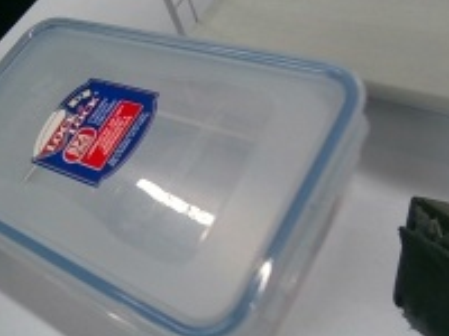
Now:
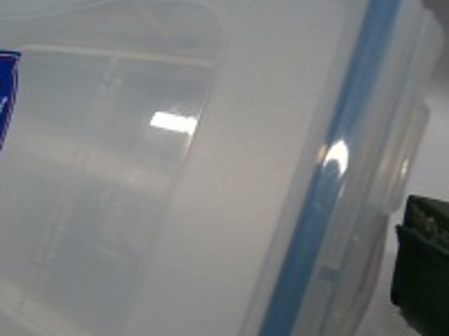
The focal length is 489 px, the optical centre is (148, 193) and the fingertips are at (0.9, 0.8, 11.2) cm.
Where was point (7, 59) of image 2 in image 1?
[149, 94]
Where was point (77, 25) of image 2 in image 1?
[195, 89]
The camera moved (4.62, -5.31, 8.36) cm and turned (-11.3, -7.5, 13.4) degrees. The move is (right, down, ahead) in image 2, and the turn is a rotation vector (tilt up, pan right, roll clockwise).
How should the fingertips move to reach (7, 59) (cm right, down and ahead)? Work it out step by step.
Same point in image 1: (149, 94)
Lens distortion: small
Corrected for the turn = (149, 94) rotated by (11.3, 7.5, -13.4) degrees = (179, -17)
Disparity in x = 179 − 7 = 172 px
Pixels from centre = 179 − 148 = 31 px
Depth = (focal length × move right − pixels from centre × move ahead) ÷ disparity = (489 × 4.62 − 31 × 8.36) ÷ 172 = (2259.18 − 259.16) ÷ 172 = 2000.02 ÷ 172 = 11.6 cm
Right of the camera = (x − centre x) × depth ÷ focal length = (7 − 148) × 11.6 ÷ 489 = -3.3 cm
Down from the camera = (y − centre y) × depth ÷ focal length = (59 − 193) × 11.6 ÷ 489 = -3.2 cm
From the fingertips = (right, down, depth) − fingertips = (-3.3, -3.2, 11.6) − (0.9, 0.8, 11.2) = (-4.2, -4.0, 0.4) cm
Between the fingers? no
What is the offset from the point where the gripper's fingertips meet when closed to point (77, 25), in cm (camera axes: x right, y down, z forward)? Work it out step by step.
Same point in image 1: (195, 89)
Lens distortion: small
Corrected for the turn = (195, 89) rotated by (11.3, 7.5, -13.4) degrees = (226, -37)
Disparity in x = 226 − 77 = 149 px
Pixels from centre = 226 − 148 = 78 px
Depth = (focal length × move right − pixels from centre × move ahead) ÷ disparity = (489 × 4.62 − 78 × 8.36) ÷ 149 = (2259.18 − 652.08) ÷ 149 = 1607.1 ÷ 149 = 10.8 cm
Right of the camera = (x − centre x) × depth ÷ focal length = (77 − 148) × 10.8 ÷ 489 = -1.6 cm
Down from the camera = (y − centre y) × depth ÷ focal length = (25 − 193) × 10.8 ÷ 489 = -3.7 cm
From the fingertips = (right, down, depth) − fingertips = (-1.6, -3.7, 10.8) − (0.9, 0.8, 11.2) = (-2.5, -4.5, -0.4) cm
Between the fingers? no
